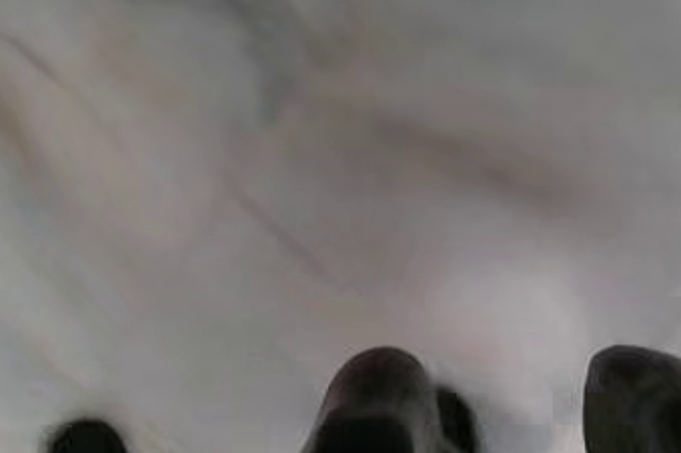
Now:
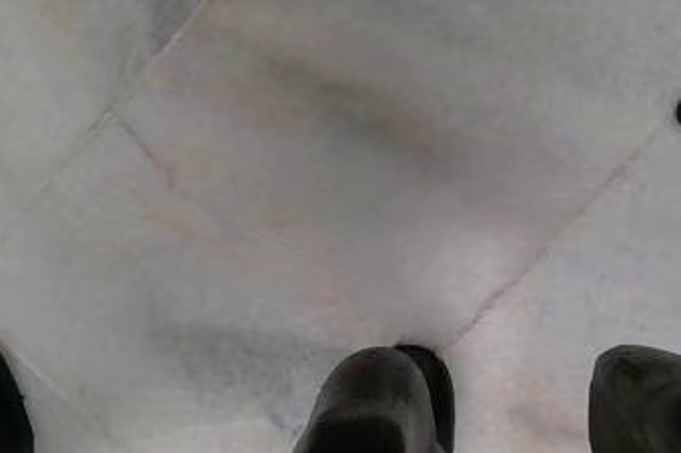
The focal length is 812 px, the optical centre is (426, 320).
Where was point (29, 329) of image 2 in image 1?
[171, 417]
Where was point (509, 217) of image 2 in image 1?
[640, 247]
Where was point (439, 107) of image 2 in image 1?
[554, 146]
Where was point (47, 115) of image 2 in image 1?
[168, 204]
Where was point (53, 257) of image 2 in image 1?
[187, 342]
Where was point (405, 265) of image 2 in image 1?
[540, 308]
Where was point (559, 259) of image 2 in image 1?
out of view
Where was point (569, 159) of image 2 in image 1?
out of view
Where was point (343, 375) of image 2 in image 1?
on the gripper
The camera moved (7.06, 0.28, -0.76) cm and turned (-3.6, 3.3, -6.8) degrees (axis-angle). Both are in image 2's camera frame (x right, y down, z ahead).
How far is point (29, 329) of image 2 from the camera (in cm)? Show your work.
In image 1: (171, 417)
Lens distortion: small
Corrected for the turn = (171, 417) rotated by (3.6, -3.3, 6.8) degrees = (113, 333)
Shift in x = 113 − 29 = 84 px
Pixels from centre = 113 − 426 = -313 px
Depth = (focal length × move right − pixels from centre × move ahead) ÷ shift = (812 × 7.06 − (-313) × (-0.76)) ÷ 84 = (5732.72 − 237.88) ÷ 84 = 5494.84 ÷ 84 = 65.4 cm
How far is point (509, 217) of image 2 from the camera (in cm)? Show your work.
In image 1: (640, 247)
Lens distortion: small
Corrected for the turn = (640, 247) rotated by (3.6, -3.3, 6.8) degrees = (602, 220)
Shift in x = 602 − 509 = 93 px
Pixels from centre = 602 − 426 = 176 px
Depth = (focal length × move right − pixels from centre × move ahead) ÷ shift = (812 × 7.06 − 176 × (-0.76)) ÷ 93 = (5732.72 − (-133.76)) ÷ 93 = 5866.48 ÷ 93 = 63.1 cm
